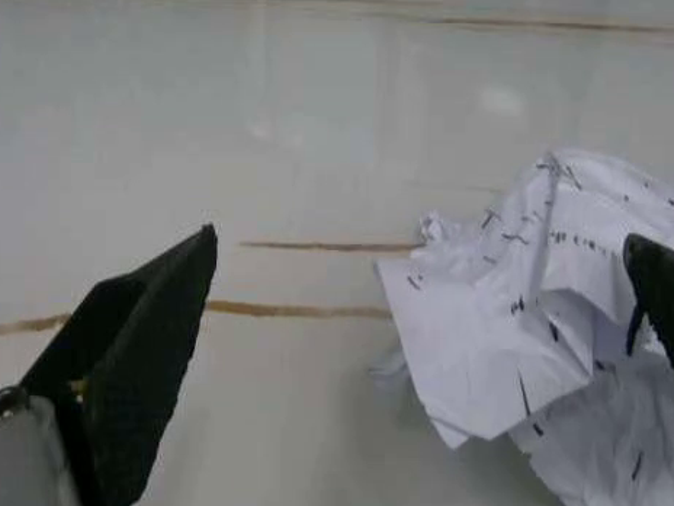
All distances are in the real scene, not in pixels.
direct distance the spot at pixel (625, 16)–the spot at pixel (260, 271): 332 mm
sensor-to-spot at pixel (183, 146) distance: 240 mm
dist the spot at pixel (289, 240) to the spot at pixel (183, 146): 79 mm
